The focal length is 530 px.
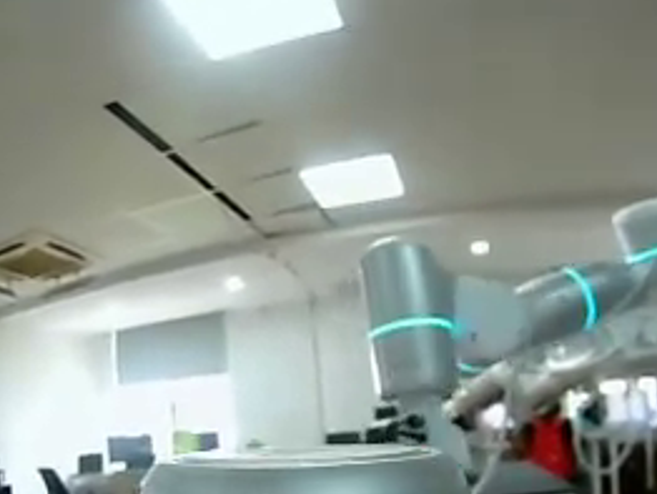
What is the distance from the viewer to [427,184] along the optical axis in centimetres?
378.8

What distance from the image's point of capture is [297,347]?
5.26 meters

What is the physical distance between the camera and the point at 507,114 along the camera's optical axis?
292.1cm

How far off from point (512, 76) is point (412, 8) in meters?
0.75

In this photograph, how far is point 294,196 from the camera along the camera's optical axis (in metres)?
3.83

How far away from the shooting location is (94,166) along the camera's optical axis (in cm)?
297.5

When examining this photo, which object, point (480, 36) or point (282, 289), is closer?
point (480, 36)

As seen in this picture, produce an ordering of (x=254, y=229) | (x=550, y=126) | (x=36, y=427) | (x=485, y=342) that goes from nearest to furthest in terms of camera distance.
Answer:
(x=485, y=342) → (x=550, y=126) → (x=254, y=229) → (x=36, y=427)

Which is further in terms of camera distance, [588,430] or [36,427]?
[36,427]

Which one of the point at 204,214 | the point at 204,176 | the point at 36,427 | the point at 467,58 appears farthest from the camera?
the point at 36,427

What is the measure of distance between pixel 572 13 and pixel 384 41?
86.7 cm

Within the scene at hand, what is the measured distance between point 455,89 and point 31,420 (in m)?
5.09

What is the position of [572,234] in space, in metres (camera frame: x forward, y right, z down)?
(4.423, 2.154, -0.217)

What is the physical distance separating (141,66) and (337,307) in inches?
139.90

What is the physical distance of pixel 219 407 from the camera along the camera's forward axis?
511.9cm

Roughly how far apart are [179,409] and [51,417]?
1.54m

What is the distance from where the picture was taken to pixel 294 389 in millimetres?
5117

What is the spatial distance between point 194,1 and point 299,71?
73.8 cm

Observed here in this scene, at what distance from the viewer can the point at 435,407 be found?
55.8 centimetres

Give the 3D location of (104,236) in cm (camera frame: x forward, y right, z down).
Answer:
(396.3, -174.9, -15.6)

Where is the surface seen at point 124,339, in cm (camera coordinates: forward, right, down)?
(544.3, -222.6, 92.6)

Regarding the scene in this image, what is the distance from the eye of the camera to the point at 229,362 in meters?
5.27
